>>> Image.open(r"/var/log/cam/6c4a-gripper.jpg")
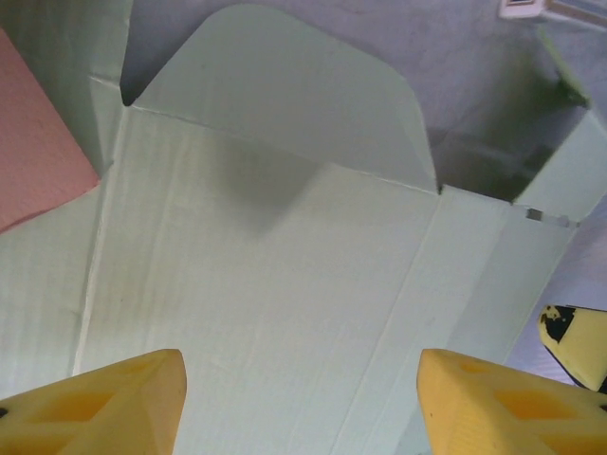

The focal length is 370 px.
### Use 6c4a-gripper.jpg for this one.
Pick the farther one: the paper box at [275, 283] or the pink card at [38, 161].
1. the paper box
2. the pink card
1.

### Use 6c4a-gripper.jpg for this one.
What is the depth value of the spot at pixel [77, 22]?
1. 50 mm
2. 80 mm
2.

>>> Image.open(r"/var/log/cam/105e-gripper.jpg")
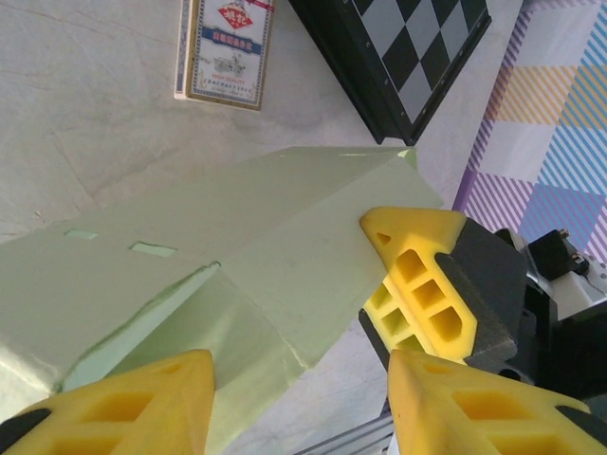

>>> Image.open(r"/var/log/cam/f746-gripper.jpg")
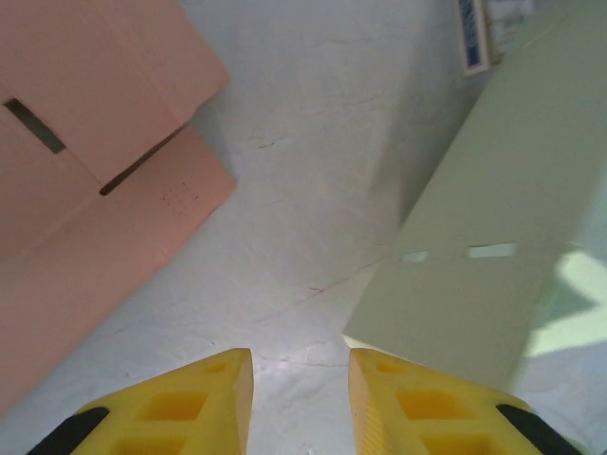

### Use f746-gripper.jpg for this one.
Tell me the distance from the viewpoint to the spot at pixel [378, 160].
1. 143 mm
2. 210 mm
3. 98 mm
2.

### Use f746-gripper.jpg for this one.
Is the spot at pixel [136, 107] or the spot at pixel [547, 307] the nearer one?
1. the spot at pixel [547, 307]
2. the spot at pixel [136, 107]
1.

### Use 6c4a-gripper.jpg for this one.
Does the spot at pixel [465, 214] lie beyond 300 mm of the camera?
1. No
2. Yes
1.

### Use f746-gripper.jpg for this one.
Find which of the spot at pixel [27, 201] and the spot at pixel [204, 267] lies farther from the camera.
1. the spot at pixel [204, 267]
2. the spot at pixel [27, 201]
1.

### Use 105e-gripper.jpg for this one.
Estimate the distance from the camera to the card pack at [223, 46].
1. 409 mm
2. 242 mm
2.

